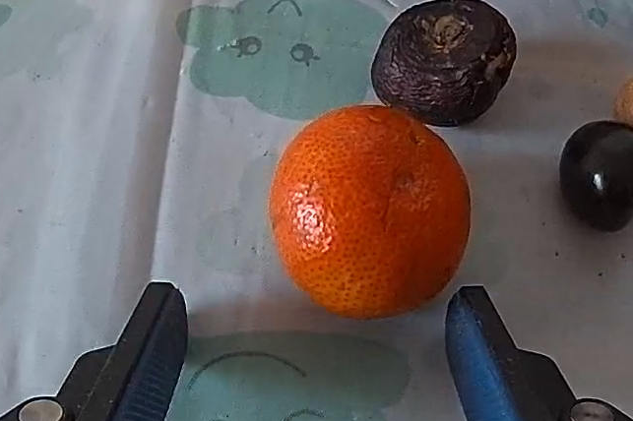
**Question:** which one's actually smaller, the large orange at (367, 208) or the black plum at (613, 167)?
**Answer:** the black plum

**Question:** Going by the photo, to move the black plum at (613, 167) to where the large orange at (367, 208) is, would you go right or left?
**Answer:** left

